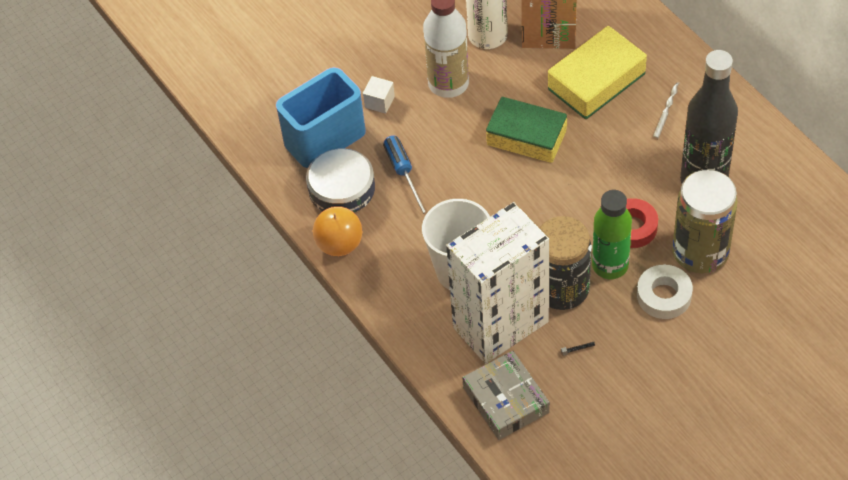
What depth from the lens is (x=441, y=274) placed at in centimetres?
213.2

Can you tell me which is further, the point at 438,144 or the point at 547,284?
the point at 438,144

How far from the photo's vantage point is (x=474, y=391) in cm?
204.9

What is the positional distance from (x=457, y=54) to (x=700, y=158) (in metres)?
0.34

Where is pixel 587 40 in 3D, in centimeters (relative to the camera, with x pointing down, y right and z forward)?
(-26.6, 21.8, 236.8)

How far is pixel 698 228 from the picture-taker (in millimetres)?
2070

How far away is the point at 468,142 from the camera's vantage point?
2284 millimetres

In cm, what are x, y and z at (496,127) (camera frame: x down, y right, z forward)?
(-14.3, 9.2, 225.2)

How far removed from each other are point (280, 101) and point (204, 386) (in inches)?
33.68

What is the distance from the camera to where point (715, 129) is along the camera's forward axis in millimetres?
2100

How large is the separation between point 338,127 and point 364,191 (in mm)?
97

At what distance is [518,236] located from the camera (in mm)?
1982

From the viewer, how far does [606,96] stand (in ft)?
7.51

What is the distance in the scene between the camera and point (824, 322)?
2.10 m

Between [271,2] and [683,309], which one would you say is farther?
[271,2]

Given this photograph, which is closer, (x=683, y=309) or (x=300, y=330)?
(x=683, y=309)

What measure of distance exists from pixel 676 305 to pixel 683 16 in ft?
2.44
